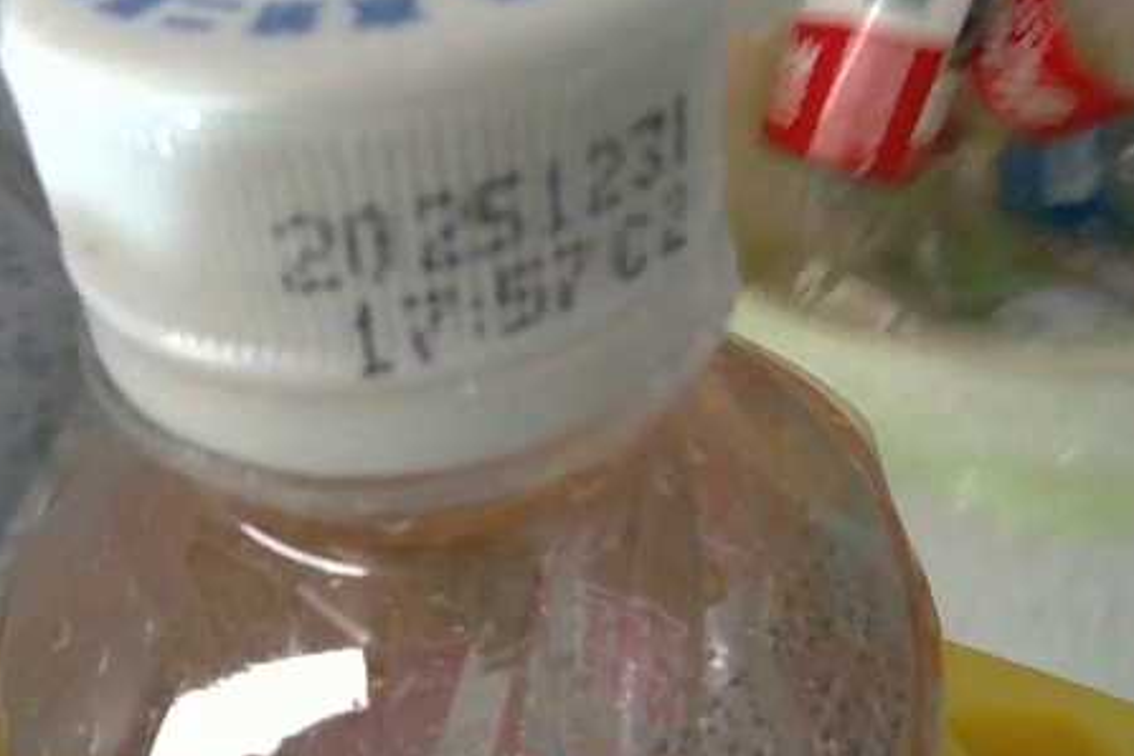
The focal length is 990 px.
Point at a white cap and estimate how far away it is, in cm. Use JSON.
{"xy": [369, 95], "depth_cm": 5.3}
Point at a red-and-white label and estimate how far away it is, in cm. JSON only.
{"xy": [1033, 82], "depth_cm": 34.4}
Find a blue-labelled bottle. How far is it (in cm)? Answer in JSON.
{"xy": [1130, 178], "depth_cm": 37.4}
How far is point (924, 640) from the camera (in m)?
0.074
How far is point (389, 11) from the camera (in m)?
0.057
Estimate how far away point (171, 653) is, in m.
0.067
